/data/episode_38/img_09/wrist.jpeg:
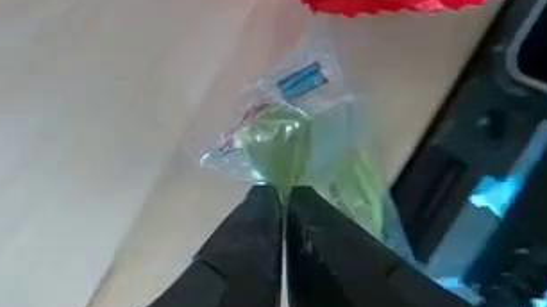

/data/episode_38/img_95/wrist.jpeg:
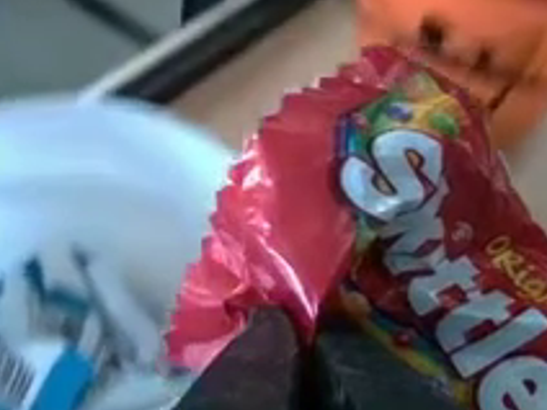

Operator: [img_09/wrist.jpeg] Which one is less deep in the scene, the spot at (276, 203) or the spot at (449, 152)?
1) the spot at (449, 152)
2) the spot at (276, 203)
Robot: 2
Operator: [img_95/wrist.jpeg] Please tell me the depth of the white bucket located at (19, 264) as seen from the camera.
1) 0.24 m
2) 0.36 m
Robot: 2
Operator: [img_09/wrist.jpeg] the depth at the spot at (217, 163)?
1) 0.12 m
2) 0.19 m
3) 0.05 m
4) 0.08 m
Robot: 1
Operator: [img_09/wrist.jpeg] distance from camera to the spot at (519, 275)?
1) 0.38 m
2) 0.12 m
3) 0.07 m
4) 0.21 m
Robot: 2
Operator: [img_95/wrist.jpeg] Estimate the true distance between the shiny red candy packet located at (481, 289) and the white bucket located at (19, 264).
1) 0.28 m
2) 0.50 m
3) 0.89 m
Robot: 1
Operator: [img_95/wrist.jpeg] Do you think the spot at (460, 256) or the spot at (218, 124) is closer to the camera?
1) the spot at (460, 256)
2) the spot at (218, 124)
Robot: 1
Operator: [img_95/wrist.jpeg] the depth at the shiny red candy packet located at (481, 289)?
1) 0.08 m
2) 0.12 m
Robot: 2
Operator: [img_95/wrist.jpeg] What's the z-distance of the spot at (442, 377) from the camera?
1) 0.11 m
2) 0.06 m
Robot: 1
